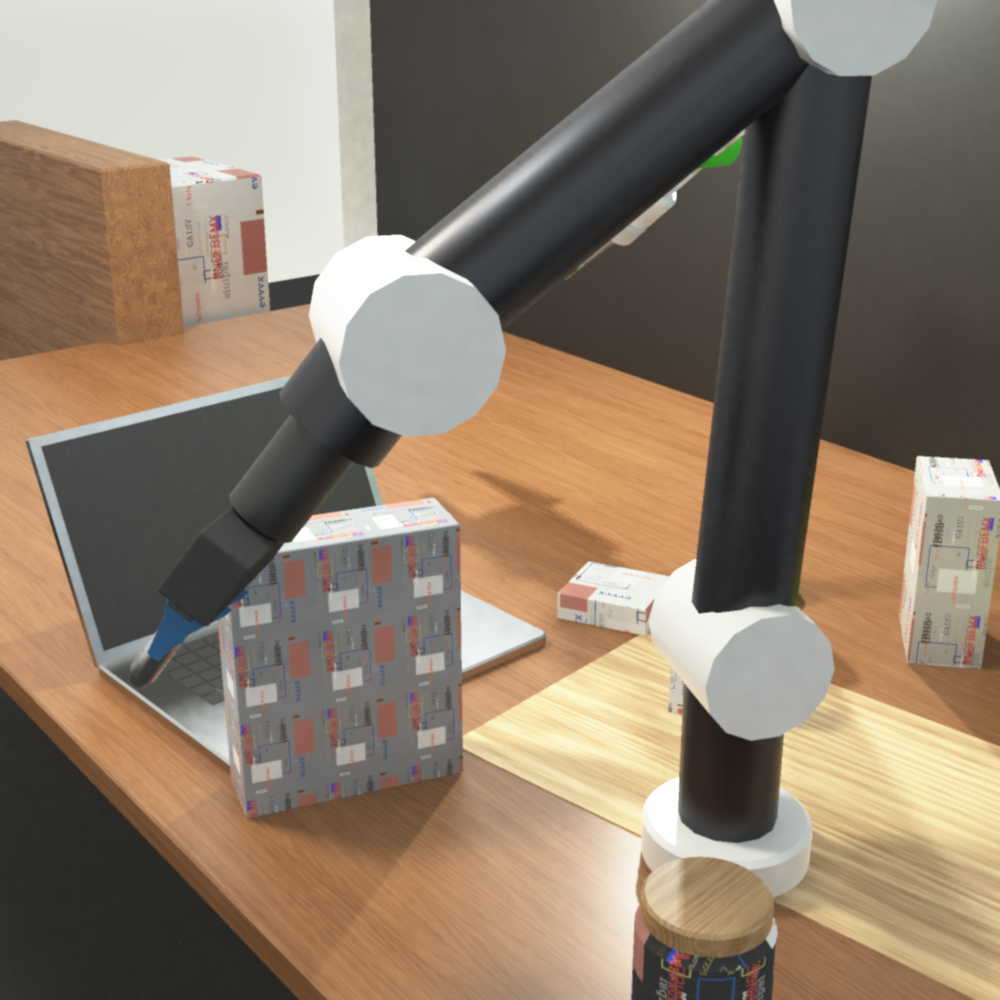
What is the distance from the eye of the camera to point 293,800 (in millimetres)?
1095

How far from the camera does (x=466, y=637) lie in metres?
1.33

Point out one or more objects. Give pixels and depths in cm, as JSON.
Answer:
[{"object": "jar", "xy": [704, 933], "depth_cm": 75.8}]

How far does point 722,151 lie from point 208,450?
598 mm

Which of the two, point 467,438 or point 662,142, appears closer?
point 662,142

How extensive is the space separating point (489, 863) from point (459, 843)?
3.2 cm

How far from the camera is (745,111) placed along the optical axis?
31.66 inches

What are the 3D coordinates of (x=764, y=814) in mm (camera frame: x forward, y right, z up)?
(997, 181, -215)

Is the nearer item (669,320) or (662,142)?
(662,142)

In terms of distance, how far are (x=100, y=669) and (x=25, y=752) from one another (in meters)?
1.45

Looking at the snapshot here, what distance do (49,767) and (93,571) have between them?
1405mm

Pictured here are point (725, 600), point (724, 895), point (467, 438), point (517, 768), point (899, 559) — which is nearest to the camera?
point (724, 895)

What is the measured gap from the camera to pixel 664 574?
1.48 meters

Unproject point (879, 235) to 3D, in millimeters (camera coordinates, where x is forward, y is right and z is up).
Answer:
(1712, 446, 311)

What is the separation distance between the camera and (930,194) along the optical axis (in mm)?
1644

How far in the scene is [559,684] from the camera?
127.1cm

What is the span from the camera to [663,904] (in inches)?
30.73

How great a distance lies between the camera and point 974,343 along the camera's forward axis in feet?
5.39
